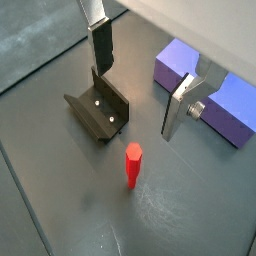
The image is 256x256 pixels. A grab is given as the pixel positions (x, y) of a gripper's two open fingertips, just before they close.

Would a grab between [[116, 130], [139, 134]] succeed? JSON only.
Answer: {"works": false, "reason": "misses"}

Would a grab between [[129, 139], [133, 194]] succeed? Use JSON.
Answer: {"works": true}

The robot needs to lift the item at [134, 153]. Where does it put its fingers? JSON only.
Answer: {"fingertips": [[118, 162], [147, 166]]}

